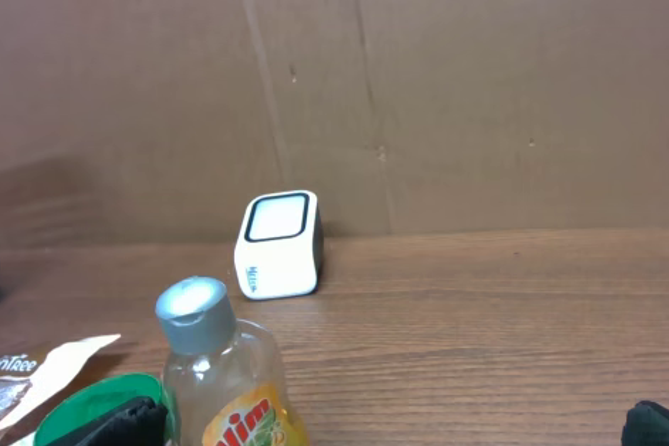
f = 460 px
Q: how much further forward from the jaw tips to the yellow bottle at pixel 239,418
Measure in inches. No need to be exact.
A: The yellow bottle at pixel 239,418: 4 inches.
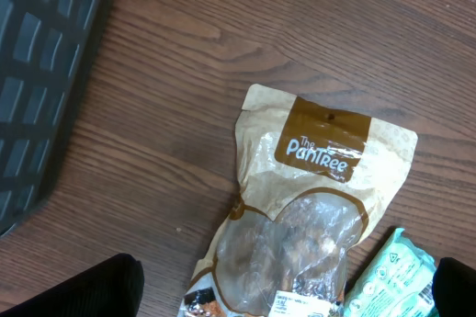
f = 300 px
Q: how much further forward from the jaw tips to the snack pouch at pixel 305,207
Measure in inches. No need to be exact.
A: The snack pouch at pixel 305,207: 5 inches.
